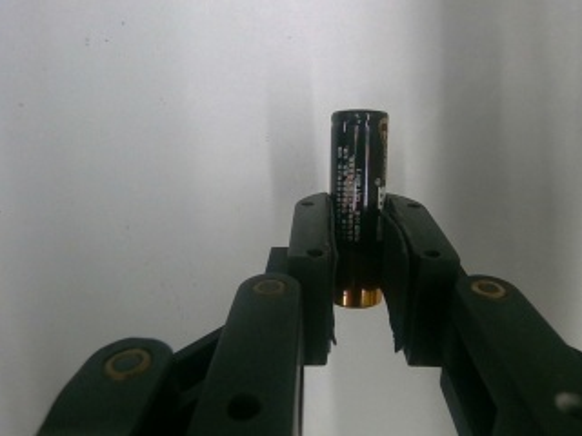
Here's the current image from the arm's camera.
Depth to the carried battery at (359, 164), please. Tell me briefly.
It's about 0.097 meters away.

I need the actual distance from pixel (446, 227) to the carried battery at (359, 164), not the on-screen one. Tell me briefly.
~0.062 meters

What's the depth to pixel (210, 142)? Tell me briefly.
It's roughly 0.137 meters from the lens.

